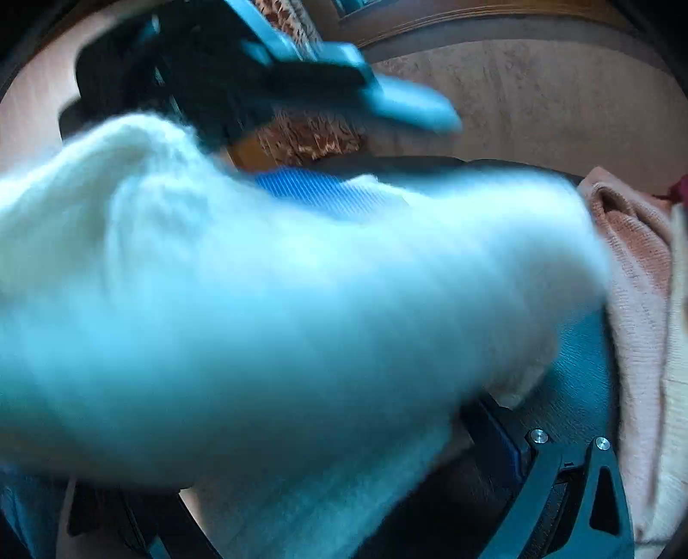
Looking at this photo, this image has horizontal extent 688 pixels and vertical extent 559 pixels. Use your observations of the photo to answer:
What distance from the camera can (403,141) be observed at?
27.14 inches

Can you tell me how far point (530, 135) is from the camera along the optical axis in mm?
390

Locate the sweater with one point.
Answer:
(287, 287)

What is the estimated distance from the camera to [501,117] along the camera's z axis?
41.8 cm

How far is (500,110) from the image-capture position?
40.7 centimetres

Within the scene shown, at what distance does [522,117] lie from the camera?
37.6 cm

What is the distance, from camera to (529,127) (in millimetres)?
379

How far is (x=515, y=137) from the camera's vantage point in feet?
1.394

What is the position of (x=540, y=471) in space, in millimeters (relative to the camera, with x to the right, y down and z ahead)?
(56, 49, 47)

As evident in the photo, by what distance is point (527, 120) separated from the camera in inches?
14.62
